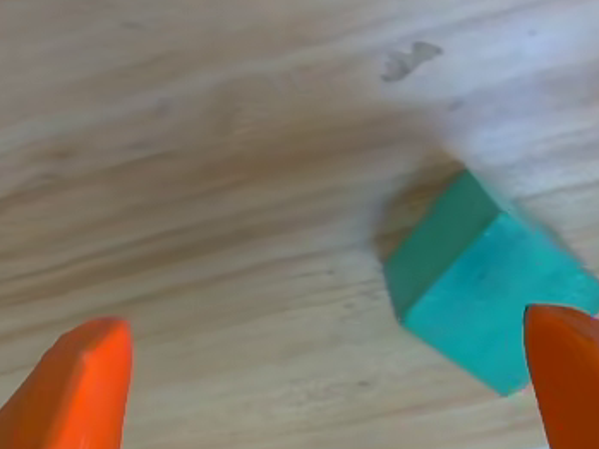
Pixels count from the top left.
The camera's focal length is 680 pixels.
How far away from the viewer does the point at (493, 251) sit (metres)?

Looks like 0.170 metres.

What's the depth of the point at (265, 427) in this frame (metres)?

0.239 metres or so.

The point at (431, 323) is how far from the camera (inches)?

It's about 7.0 inches away.

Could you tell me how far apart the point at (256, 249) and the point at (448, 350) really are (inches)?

I get 2.7 inches.

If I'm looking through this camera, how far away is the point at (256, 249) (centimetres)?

It's roughly 21.5 centimetres from the lens.

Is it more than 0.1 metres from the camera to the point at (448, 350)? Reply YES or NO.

YES

